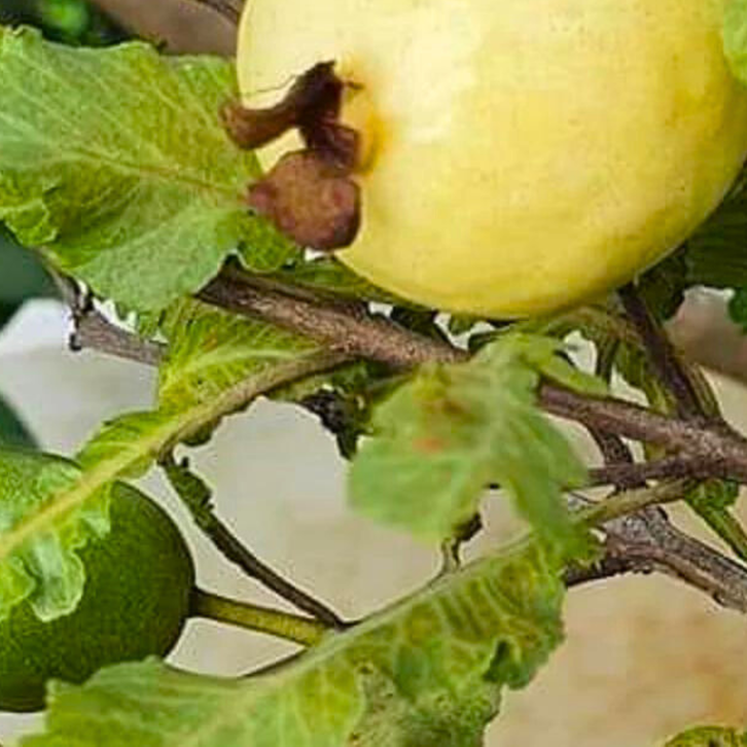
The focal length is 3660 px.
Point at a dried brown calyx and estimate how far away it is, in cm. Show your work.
Position in the image: (310, 169)
Endpoints: (294, 82), (324, 250)
Apparent size = √((324 - 294)² + (250 - 82)²) = 171 px
Real size ≈ 1.9 cm
Depth = focal length · real size / apparent size = 3660 · 1.9 / 171 = 40.7 cm
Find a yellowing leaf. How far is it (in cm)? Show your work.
Position in the image: (468, 446)
Endpoints: (349, 491), (543, 415)
Apparent size = √((543 - 349)² + (491 - 415)²) = 208 px
Real size ≈ 2.2 cm
Depth = focal length · real size / apparent size = 3660 · 2.2 / 208 = 38.7 cm
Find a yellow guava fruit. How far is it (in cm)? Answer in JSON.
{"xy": [509, 45], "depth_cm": 41.7}
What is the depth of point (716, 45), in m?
0.427
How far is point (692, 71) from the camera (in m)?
0.424
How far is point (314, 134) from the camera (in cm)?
41.8
